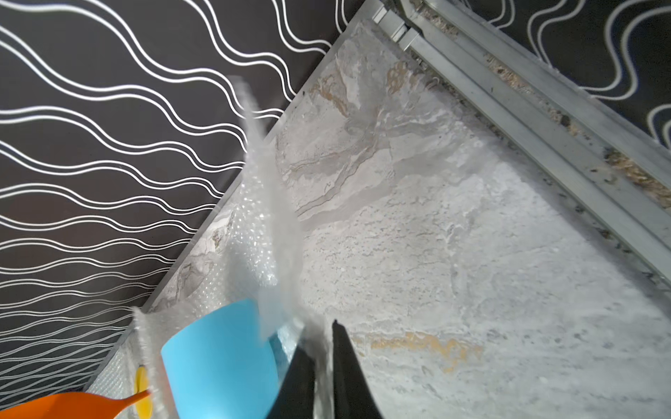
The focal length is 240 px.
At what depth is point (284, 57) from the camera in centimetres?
22.2

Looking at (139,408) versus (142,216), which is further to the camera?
(139,408)

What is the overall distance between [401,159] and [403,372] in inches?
5.42

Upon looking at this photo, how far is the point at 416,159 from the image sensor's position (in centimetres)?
16.8

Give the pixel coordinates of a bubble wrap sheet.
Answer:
[271,217]

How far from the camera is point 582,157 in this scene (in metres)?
0.127

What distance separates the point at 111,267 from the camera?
0.330 metres

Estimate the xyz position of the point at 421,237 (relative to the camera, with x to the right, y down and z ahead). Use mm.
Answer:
(58, 17, 162)

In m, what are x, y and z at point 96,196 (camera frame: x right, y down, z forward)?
(-0.245, -0.013, 0.237)

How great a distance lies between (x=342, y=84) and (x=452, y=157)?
0.112 metres

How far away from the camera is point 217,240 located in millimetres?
291

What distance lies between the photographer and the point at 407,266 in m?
0.166

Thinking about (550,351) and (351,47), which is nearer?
(550,351)

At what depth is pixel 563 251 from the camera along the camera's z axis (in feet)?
0.417

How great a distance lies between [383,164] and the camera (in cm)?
18.1

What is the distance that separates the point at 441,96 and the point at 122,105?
0.247m

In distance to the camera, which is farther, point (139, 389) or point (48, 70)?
point (139, 389)

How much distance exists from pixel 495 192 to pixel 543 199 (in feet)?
0.072
